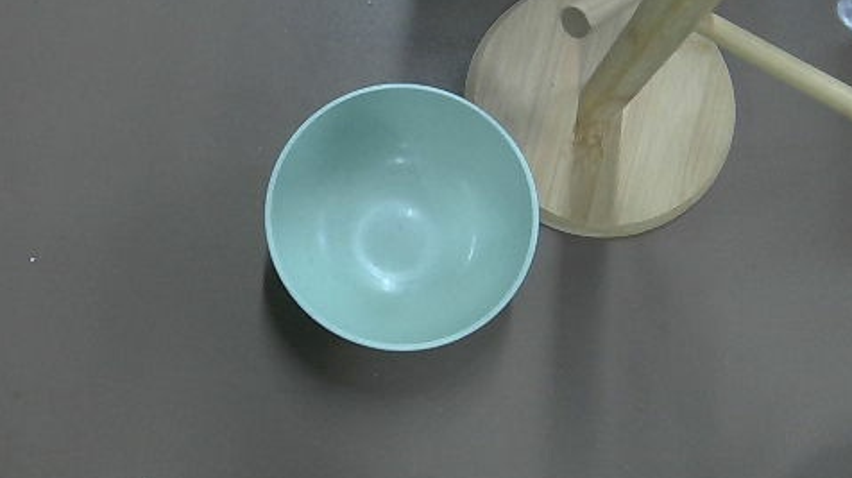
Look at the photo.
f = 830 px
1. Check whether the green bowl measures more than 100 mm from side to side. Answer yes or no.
yes
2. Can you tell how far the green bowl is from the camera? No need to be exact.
about 455 mm
